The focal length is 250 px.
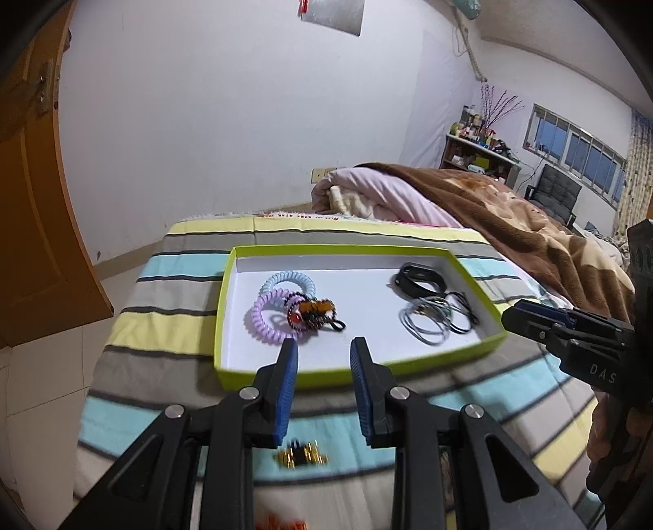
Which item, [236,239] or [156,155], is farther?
[156,155]

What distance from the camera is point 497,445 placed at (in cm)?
4.8

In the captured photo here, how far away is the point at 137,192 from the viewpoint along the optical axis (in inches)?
32.98

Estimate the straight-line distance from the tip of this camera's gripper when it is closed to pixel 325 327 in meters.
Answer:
0.097

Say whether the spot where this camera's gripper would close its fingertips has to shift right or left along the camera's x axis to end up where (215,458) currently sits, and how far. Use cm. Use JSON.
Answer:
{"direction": "left", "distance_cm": 2.8}

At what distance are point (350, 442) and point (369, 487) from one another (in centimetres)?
3.8

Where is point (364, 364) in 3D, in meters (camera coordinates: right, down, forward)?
(0.017, 0.034, 0.097)

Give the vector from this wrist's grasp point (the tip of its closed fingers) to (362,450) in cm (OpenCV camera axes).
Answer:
(2.8, 8.5, 1.5)

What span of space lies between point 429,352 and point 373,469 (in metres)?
0.124

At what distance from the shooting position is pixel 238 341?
202 mm

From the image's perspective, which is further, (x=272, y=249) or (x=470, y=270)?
(x=470, y=270)

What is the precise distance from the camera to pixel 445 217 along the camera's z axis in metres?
0.553

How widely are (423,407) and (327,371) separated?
0.097 m

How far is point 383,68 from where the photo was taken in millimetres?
1125

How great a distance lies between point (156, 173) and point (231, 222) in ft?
2.810

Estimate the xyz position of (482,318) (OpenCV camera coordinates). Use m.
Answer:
(0.187, 0.045, 0.249)

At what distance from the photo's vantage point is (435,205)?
58.3cm

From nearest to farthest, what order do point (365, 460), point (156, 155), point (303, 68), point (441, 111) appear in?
1. point (365, 460)
2. point (156, 155)
3. point (303, 68)
4. point (441, 111)

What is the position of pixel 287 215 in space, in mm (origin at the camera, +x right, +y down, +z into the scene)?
(-56, -103, 388)

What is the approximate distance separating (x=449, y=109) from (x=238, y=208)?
6.730ft

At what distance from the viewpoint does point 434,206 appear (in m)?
0.584

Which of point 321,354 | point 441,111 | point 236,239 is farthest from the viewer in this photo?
point 441,111

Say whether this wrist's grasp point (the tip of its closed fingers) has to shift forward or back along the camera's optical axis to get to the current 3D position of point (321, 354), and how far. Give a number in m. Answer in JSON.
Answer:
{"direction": "forward", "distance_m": 0.075}

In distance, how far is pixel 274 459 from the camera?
0.440ft

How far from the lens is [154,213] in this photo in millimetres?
946

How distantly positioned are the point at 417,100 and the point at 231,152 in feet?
4.725
